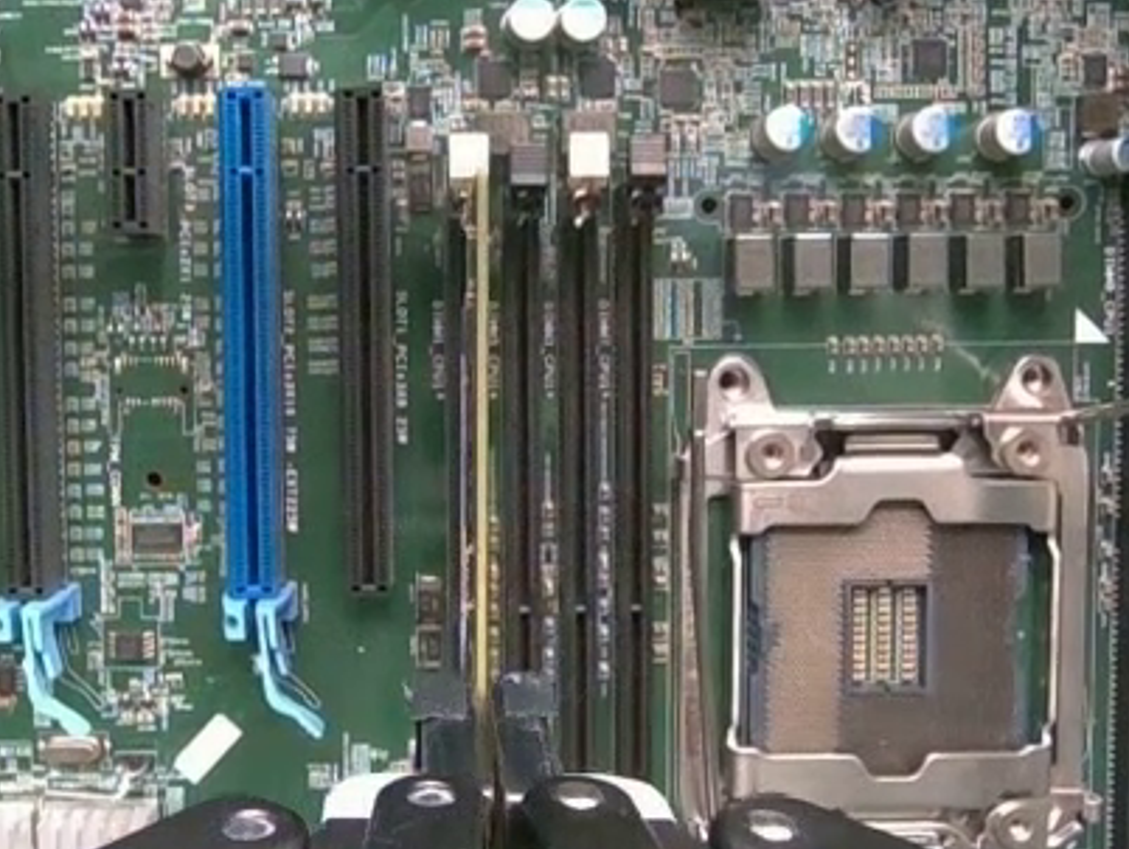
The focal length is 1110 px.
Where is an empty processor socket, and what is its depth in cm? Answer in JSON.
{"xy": [888, 617], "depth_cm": 20.4}
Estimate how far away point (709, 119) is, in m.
0.203
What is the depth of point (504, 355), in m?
0.203
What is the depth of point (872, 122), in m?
0.199
